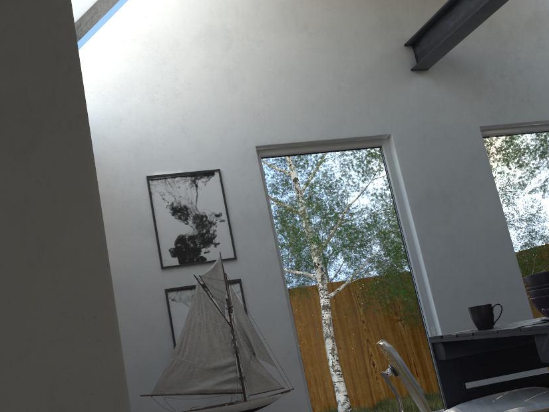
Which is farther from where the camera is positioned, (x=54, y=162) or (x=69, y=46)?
(x=69, y=46)

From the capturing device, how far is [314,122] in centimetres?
399

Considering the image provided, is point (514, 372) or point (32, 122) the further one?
point (514, 372)

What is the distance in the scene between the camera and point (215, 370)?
289cm

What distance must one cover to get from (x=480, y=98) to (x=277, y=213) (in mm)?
1781

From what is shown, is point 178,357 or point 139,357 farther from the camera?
point 139,357

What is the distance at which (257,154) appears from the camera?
3.86 metres

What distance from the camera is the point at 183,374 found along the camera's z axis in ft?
9.26

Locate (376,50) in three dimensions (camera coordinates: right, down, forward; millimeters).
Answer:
(709, -1085, 4314)

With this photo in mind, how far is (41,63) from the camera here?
164 cm

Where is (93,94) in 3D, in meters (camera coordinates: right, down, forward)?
(-1.12, -0.70, 3.55)

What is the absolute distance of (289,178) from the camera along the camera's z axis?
12.9 ft

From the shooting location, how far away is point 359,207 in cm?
403

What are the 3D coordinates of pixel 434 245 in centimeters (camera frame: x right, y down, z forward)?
(103, 26, 403)

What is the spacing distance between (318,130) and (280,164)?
1.12 ft

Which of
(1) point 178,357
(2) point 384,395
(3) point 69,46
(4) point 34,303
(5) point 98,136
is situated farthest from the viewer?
(2) point 384,395

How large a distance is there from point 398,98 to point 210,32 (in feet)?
4.52

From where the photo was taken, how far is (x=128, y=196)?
11.3 ft

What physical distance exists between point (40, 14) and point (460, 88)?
3429 millimetres

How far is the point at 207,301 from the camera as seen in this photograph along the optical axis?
2.96 m

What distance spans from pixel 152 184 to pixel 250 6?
4.87ft

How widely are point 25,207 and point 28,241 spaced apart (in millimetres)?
96

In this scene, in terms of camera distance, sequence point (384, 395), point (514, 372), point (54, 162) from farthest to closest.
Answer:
point (384, 395) > point (514, 372) > point (54, 162)
